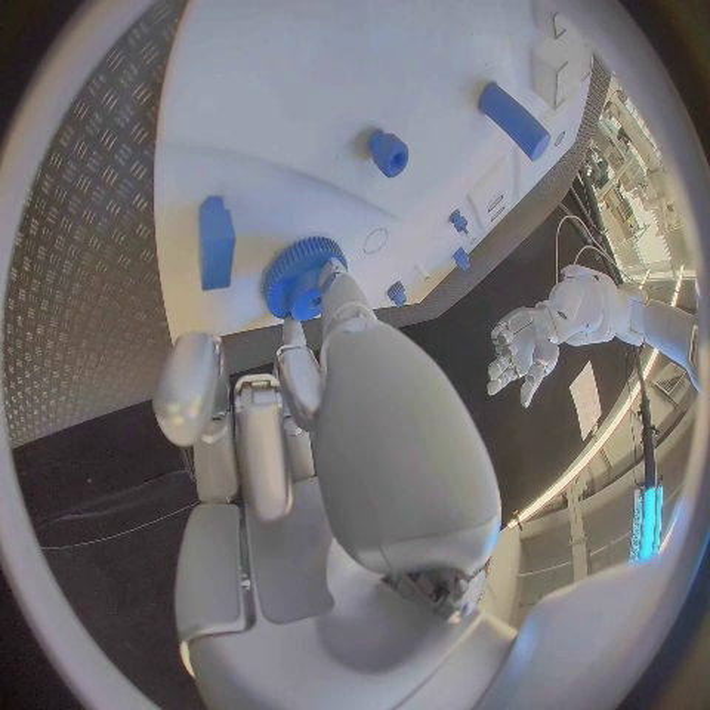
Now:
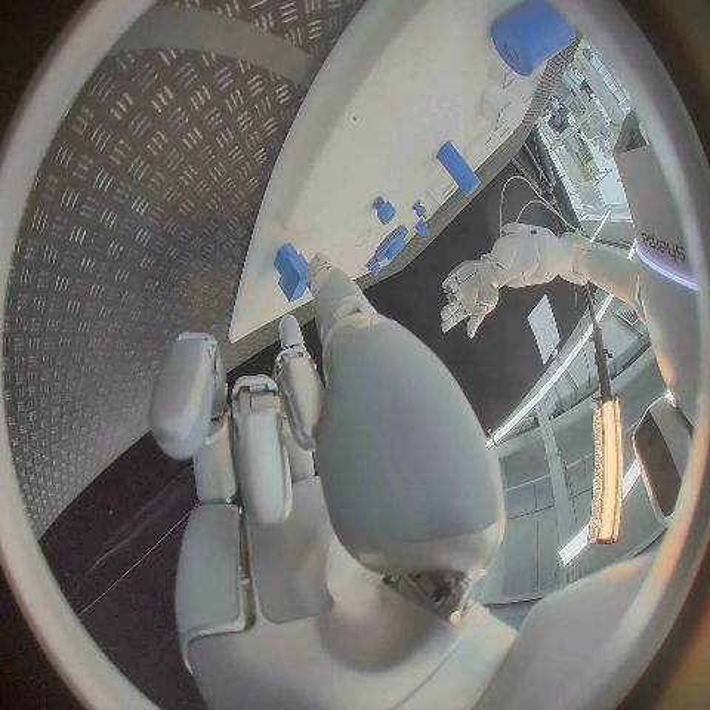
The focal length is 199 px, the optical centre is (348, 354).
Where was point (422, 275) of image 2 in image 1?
[459, 328]
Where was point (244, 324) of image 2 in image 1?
[188, 323]
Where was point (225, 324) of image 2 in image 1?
[157, 314]
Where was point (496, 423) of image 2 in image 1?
[523, 502]
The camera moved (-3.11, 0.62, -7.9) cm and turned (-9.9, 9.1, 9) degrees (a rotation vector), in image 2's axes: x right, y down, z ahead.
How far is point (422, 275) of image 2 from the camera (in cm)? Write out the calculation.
Same point in image 1: (459, 328)
Lens distortion: too large to triangulate
Estimated depth ≈ 101.1 cm
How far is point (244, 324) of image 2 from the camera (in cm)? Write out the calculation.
Same point in image 1: (188, 323)
Lens distortion: too large to triangulate
Estimated depth ≈ 16.5 cm
